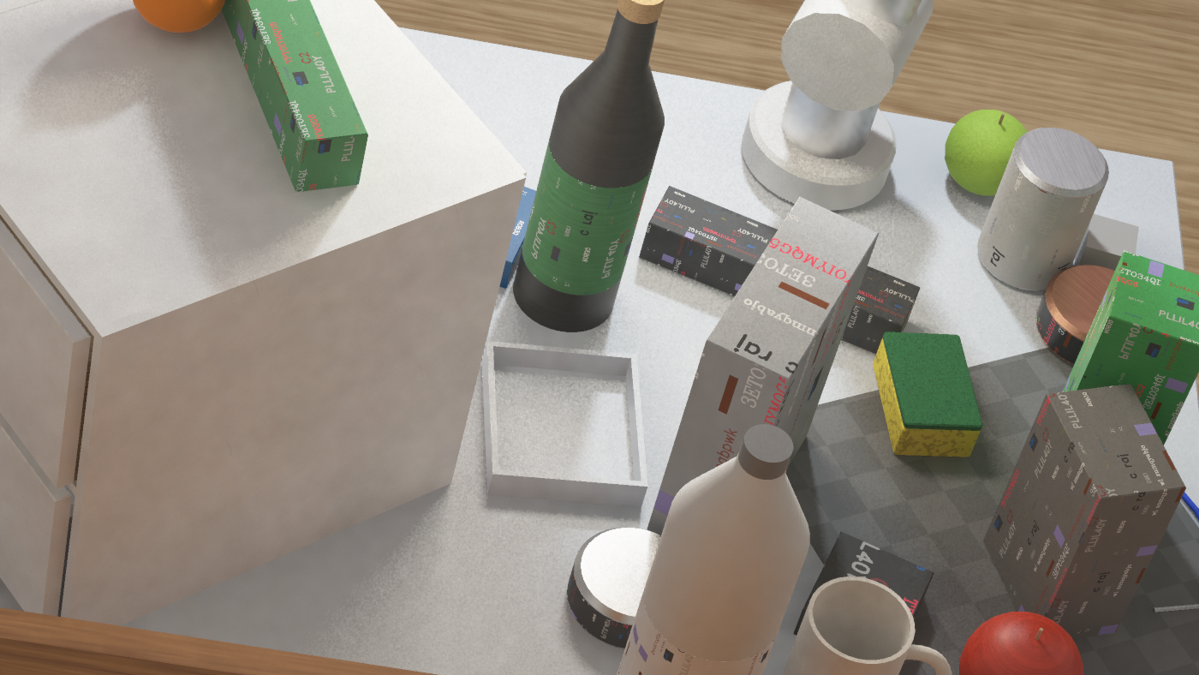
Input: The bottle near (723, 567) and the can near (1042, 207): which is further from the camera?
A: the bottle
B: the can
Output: B
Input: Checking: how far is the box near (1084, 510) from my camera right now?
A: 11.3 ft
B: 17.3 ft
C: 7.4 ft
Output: C
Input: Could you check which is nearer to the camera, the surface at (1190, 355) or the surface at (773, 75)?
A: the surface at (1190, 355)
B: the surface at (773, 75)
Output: A
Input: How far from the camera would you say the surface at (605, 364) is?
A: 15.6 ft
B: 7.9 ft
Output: B
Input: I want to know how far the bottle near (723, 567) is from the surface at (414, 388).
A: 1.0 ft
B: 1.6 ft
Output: A
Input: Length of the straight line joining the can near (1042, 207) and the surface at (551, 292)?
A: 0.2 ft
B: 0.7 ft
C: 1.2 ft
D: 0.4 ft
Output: C
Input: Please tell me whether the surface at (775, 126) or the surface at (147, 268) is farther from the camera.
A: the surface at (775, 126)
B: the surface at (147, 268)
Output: A
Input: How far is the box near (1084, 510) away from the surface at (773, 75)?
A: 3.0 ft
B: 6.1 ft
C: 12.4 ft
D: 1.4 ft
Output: B
